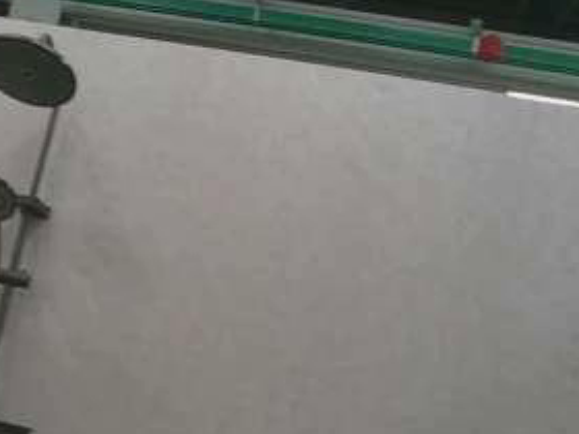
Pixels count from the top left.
The point at <137, 180> sits 6.9 ft from the camera.
The range from the camera to the point at <236, 304> is 6.6 ft.
The point at <141, 211> appears at a camera distance of 6.8 ft.
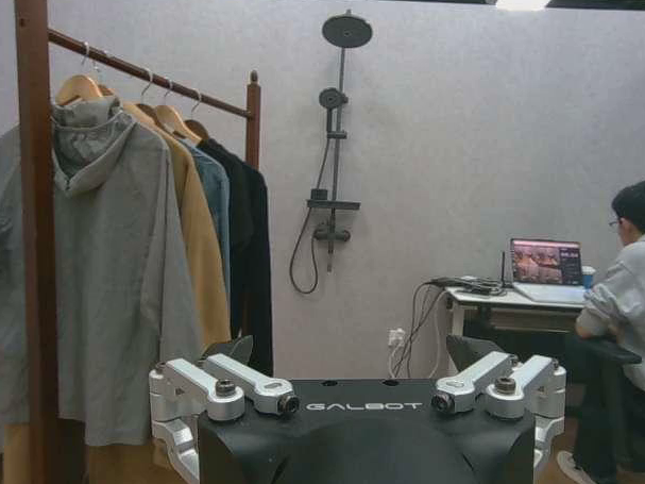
The point at <458, 88> sits 7.3 ft from the camera.
The range from the camera to the point at <356, 189> is 7.6 ft.
The point at <402, 244> appears at a camera distance of 7.6 ft.
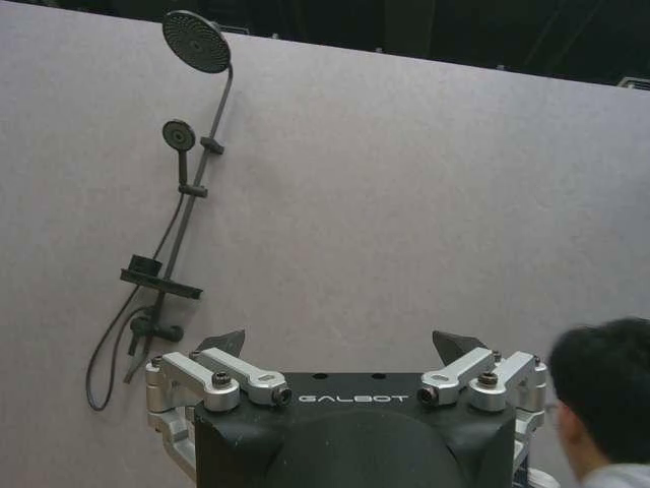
The point at <37, 421> sits 4.9 ft from the camera.
The range from the camera to the point at <72, 98> is 5.7 ft.
The point at <472, 223> appears at a camera distance of 4.6 ft.
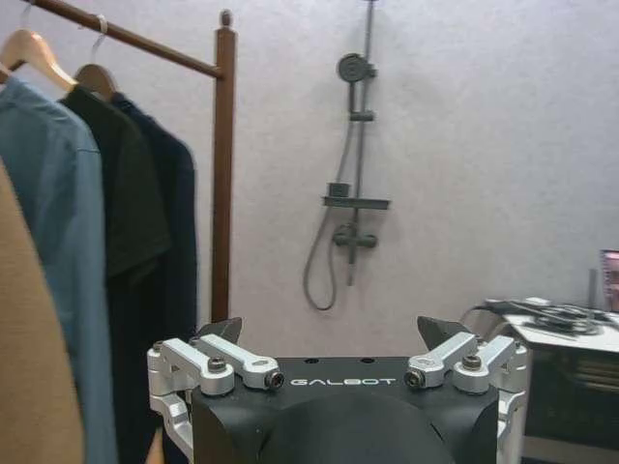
The point at <96, 386> sits 1.5 ft from the camera.
The range from the camera to the point at <523, 268> is 5.2 ft.
The point at <168, 84> appears at a camera distance of 6.1 ft.
